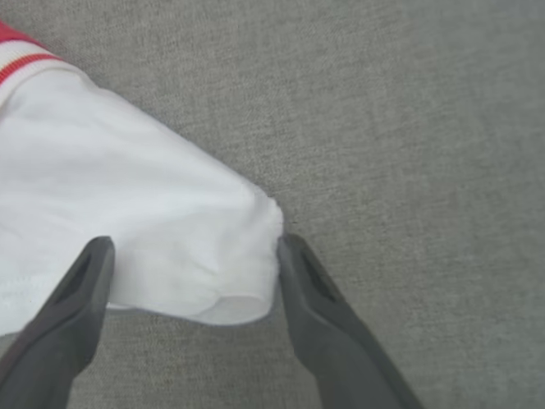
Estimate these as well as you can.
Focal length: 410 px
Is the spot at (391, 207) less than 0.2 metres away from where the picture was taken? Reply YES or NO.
YES
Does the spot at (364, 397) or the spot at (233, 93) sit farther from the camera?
the spot at (233, 93)
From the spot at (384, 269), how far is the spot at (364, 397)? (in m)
approximately 0.066 metres
